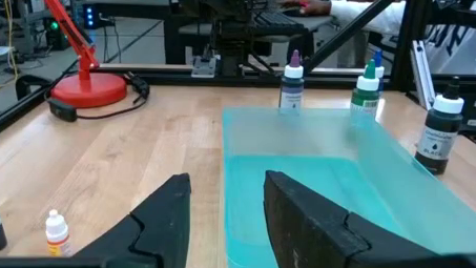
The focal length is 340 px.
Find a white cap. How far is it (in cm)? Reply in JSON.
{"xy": [56, 223], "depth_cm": 27.9}
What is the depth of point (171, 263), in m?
0.070
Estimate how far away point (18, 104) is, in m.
0.603
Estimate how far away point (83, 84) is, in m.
0.671
